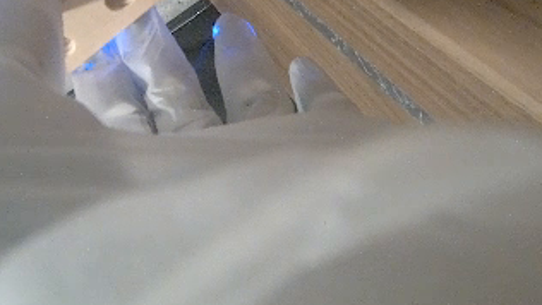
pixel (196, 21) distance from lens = 0.729 metres
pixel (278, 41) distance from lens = 0.469 metres
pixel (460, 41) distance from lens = 0.201 metres
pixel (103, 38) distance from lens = 0.123 metres
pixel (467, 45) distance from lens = 0.199 metres
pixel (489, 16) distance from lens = 0.176 metres
